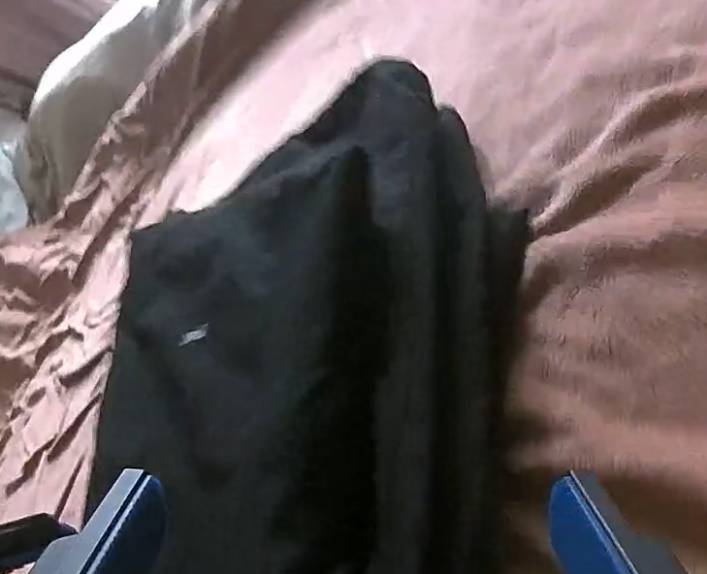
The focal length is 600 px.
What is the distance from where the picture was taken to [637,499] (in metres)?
0.16

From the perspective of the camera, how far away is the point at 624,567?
0.08 meters

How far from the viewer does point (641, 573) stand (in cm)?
7.9

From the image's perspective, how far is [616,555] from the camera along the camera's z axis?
0.279ft

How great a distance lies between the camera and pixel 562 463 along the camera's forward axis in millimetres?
180
